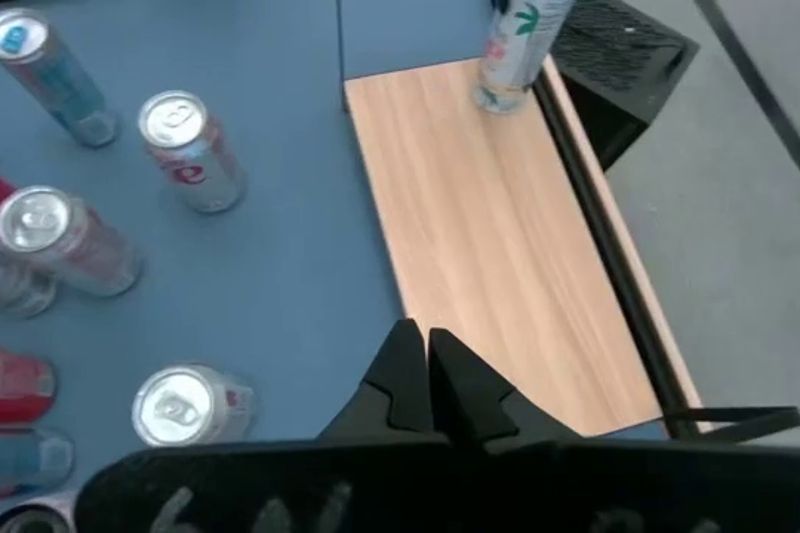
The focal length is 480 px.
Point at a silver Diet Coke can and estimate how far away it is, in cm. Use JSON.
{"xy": [49, 228], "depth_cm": 35.6}
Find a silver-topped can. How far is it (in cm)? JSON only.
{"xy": [194, 404], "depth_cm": 32.4}
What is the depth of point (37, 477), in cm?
37.0
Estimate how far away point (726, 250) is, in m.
1.43
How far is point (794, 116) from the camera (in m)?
1.61
